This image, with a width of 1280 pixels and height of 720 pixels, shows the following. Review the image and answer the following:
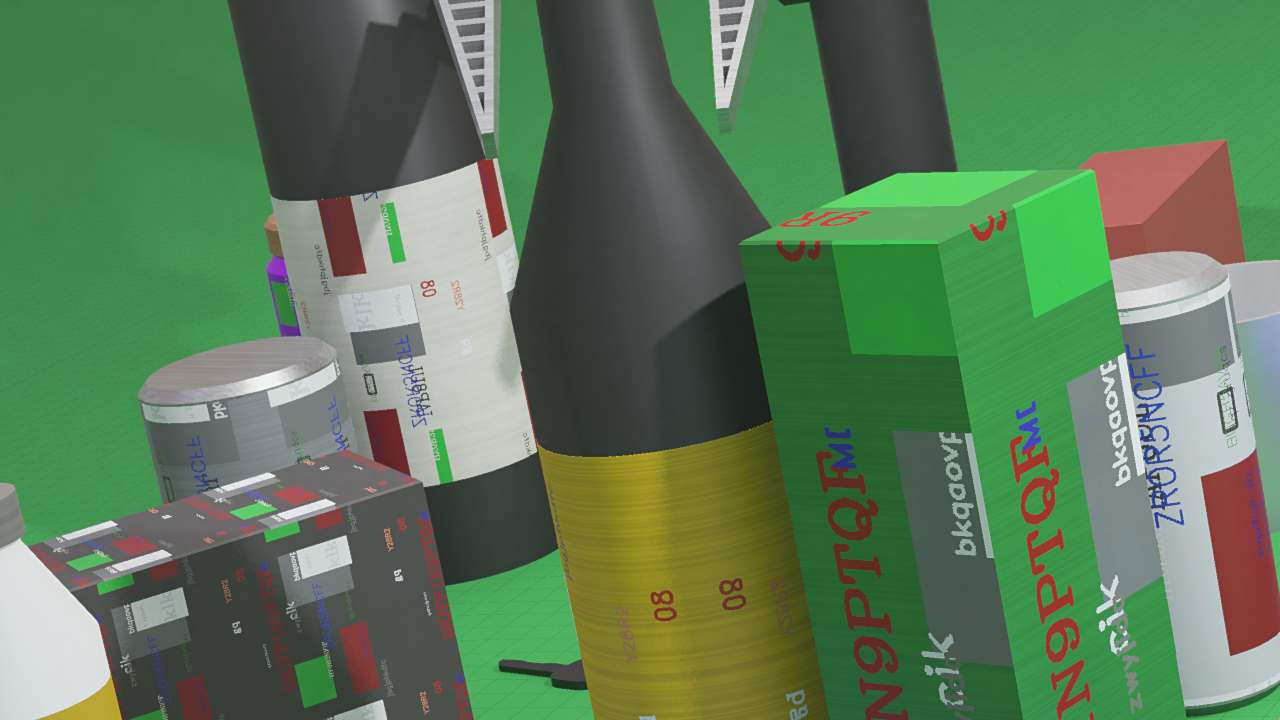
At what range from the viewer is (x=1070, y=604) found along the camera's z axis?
905 millimetres

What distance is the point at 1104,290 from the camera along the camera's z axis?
2.996 ft

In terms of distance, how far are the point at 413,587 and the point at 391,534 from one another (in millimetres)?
19

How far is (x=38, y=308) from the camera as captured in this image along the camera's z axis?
6.902 feet

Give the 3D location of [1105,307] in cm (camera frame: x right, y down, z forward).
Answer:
(11.6, -1.3, 91.4)

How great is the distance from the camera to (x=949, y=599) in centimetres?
89.6

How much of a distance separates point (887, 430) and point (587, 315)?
3.56 inches

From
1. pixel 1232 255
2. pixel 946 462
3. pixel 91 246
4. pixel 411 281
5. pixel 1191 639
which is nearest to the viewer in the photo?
pixel 946 462

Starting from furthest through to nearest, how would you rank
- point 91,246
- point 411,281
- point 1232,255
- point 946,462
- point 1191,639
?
1. point 91,246
2. point 1232,255
3. point 411,281
4. point 1191,639
5. point 946,462

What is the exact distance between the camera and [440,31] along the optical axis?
1.365m

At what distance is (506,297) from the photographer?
54.86 inches

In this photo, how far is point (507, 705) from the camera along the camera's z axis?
1244 mm

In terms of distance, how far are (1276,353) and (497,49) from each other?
0.290 meters

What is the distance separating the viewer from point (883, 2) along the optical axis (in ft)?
5.310

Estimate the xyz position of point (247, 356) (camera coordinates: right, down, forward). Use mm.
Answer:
(-144, -1, 1341)

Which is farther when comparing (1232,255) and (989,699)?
(1232,255)

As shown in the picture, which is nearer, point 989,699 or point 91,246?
point 989,699

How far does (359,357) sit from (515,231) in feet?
2.211

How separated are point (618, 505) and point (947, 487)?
0.334 feet

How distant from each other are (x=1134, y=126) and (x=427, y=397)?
0.724 metres

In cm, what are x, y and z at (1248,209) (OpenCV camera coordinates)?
(29.1, -7.2, 175.0)

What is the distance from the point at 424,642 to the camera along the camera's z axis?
116.8cm
